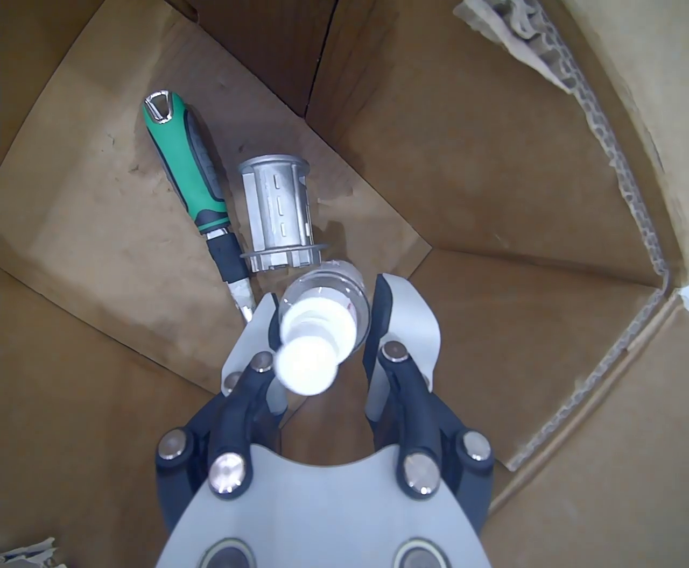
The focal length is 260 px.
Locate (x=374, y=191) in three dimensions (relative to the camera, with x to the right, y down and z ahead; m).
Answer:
(0.034, -0.079, 0.205)

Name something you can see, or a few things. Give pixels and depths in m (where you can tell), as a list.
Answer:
- ribbed silver metal cylinder (277,208): 0.152 m
- clear bottle (317,327)
- green-handled screwdriver (189,160): 0.156 m

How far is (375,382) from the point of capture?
0.292 ft

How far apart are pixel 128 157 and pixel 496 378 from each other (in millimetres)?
260

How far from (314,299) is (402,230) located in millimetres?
155

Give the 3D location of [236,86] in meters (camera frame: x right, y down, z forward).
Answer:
(-0.065, -0.142, 0.170)

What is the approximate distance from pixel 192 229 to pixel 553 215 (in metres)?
0.21

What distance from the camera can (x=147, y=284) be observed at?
19.5 cm

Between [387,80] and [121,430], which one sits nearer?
[387,80]

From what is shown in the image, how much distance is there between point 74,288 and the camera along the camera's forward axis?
0.611ft

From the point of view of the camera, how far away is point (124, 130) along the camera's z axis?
0.546ft

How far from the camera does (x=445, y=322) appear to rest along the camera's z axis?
170mm

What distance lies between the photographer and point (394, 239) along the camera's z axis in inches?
8.65

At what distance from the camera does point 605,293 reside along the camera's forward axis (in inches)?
3.99

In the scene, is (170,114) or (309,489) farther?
(170,114)

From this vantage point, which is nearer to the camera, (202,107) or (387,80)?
(387,80)

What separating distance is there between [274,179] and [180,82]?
10.4 cm

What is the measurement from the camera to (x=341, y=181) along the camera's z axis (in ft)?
0.65
